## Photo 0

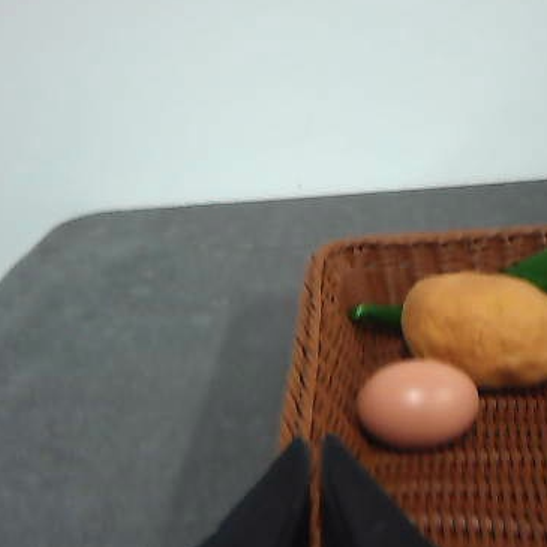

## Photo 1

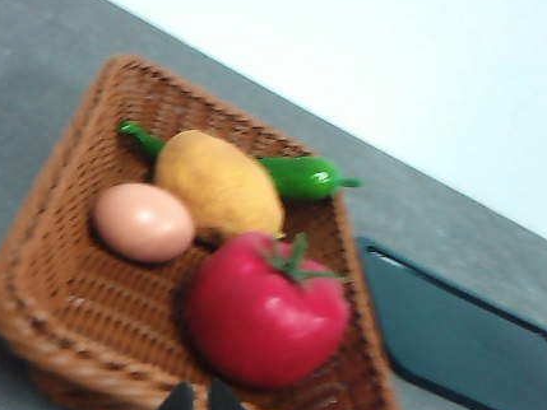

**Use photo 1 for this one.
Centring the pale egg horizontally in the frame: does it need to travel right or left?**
right

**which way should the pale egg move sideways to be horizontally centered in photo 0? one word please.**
left

